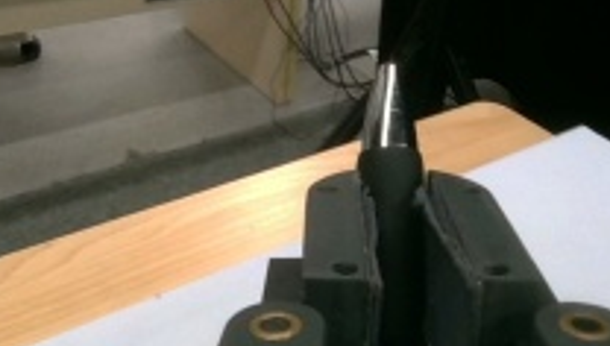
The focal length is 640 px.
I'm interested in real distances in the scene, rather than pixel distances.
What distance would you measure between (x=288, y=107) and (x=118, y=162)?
1.661ft

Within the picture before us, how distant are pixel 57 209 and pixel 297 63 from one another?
0.79 metres

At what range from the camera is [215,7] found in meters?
1.93

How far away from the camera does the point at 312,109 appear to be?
1.79 metres

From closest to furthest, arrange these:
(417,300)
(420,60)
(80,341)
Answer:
(417,300), (80,341), (420,60)

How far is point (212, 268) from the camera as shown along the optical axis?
0.41 m

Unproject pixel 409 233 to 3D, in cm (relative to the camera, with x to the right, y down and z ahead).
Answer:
(1.6, 0.9, 9.7)

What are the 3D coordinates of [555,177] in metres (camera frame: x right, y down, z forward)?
(0.197, 0.003, 0.492)

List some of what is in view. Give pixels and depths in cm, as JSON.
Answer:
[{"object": "pen", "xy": [397, 280], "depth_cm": 9.6}]

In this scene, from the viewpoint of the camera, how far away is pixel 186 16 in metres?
2.12

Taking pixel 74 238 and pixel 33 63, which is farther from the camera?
pixel 33 63

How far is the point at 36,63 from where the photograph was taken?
6.156ft

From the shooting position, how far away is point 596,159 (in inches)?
20.43

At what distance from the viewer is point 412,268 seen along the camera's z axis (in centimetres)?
9.6

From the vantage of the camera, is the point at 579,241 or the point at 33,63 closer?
the point at 579,241

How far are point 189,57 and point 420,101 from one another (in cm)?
79.8

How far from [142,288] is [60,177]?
1163mm

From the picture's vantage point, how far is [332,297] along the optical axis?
0.251 feet
